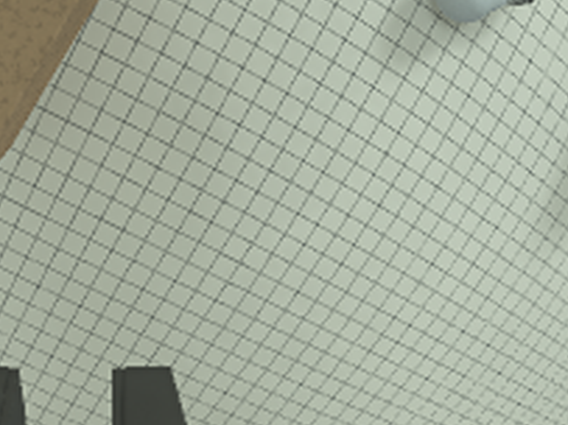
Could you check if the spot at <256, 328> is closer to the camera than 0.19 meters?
No.
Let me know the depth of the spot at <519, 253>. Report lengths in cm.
25.8 centimeters.
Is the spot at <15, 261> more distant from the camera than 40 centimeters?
No.
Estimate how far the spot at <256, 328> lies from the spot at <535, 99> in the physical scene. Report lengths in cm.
14.7 centimeters.
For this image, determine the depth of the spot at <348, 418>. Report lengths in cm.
26.8 centimeters.
